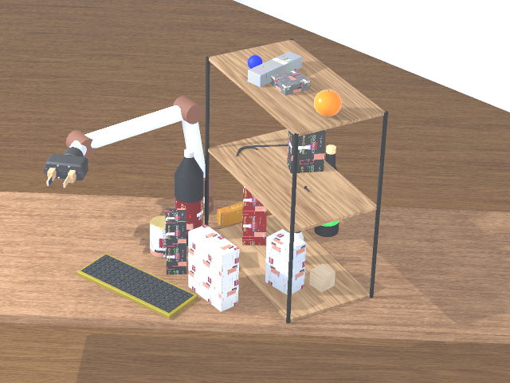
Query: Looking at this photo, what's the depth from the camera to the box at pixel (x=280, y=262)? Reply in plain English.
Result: Roughly 4.19 m.
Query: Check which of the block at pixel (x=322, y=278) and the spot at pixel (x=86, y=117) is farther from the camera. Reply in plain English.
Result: The spot at pixel (x=86, y=117), it's more distant.
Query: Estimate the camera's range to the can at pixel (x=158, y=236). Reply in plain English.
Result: I'd say 4.35 m.
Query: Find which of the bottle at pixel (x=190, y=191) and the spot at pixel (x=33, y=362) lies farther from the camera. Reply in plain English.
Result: The spot at pixel (x=33, y=362) is more distant.
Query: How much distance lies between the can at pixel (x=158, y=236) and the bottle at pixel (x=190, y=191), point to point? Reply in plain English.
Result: About 0.17 m, straight-line.
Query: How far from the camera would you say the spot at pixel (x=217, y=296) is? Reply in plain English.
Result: Estimated at 4.14 m.
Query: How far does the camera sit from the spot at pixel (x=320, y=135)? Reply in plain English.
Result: Roughly 4.18 m from the viewpoint.
